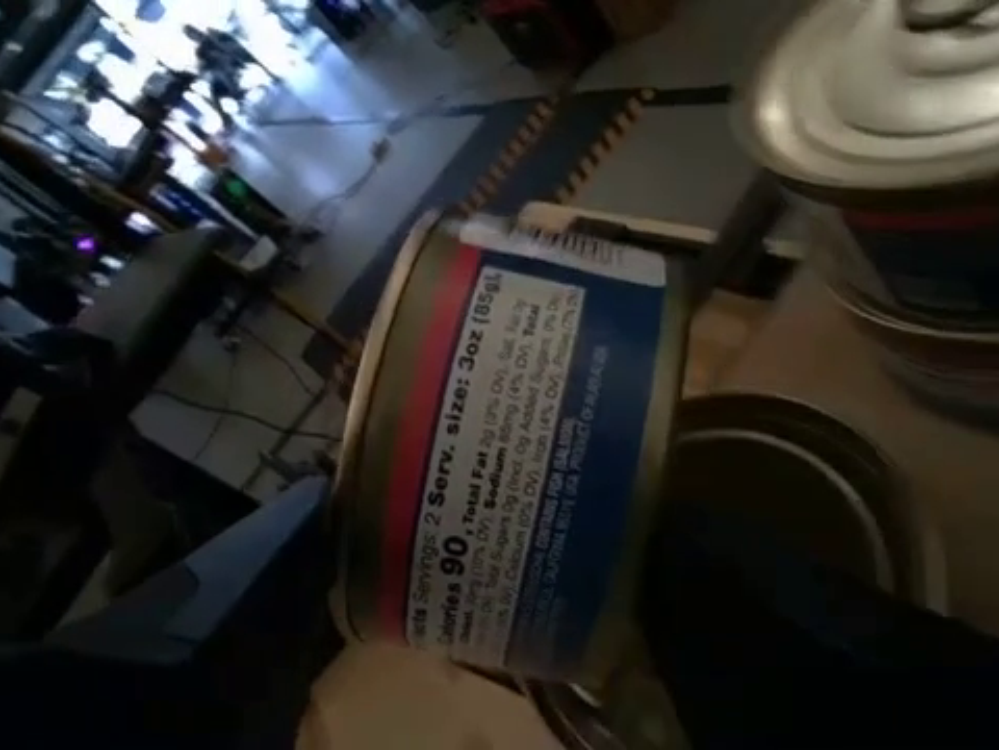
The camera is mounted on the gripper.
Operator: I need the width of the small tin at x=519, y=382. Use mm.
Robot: 41 millimeters
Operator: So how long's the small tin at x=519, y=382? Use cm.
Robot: 6.4 centimeters
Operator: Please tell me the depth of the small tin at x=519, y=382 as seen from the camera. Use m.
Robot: 0.089 meters
